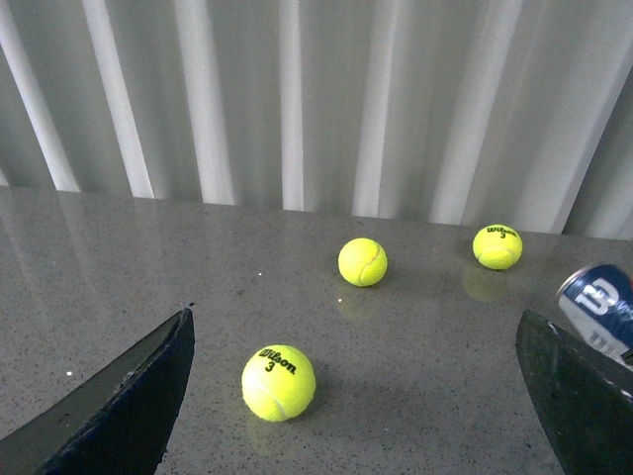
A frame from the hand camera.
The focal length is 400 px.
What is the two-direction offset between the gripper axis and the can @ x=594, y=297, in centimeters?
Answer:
right by 22.6 cm, down by 13.4 cm
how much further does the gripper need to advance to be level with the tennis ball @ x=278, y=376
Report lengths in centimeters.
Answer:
16.6 cm
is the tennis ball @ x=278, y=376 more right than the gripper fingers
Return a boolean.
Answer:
false
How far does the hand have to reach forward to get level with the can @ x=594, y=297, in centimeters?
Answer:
18.5 cm
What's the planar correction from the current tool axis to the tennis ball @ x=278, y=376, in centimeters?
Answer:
left by 4.2 cm, down by 20.7 cm
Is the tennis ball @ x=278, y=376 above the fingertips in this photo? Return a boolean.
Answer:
false
